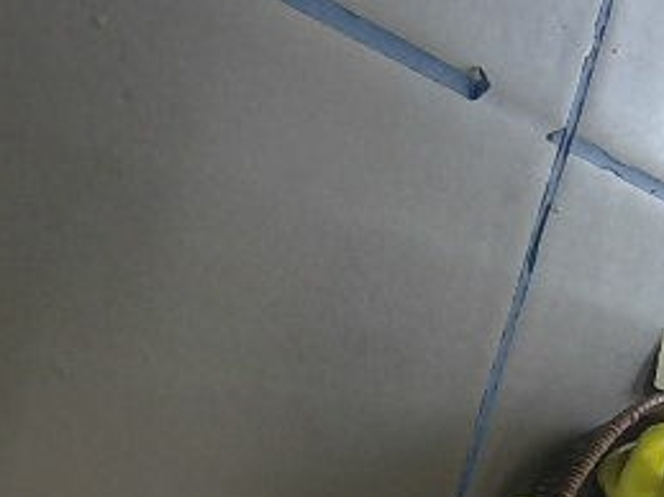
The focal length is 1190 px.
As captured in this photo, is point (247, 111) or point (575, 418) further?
point (575, 418)

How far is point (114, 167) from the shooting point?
0.430 metres

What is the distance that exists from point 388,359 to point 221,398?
0.108 metres

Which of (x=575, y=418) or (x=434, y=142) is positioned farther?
(x=575, y=418)

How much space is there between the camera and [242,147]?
0.475 meters

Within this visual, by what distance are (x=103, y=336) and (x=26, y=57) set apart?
0.108 meters

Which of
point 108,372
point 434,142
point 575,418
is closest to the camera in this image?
point 108,372

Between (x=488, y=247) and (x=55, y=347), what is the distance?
265mm

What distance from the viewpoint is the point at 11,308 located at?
40.9cm

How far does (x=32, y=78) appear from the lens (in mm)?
397

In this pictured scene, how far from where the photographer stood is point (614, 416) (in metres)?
0.764

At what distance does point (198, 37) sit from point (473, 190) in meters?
0.199

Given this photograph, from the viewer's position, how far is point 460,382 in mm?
626

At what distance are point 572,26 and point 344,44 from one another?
17.8 cm

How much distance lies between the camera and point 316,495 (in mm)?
555

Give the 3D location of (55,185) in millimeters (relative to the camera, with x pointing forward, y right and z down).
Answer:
(412, -96, -22)

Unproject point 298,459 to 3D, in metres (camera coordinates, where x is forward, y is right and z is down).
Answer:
(0.541, -0.015, 0.097)

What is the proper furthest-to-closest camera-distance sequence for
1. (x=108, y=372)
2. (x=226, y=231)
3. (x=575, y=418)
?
1. (x=575, y=418)
2. (x=226, y=231)
3. (x=108, y=372)

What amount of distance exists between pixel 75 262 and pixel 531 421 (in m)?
0.348

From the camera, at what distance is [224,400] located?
1.626ft

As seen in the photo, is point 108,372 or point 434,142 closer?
point 108,372

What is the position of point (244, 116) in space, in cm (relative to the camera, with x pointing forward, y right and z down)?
(47.2, -3.4, -5.2)

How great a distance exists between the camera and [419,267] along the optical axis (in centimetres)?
57.8
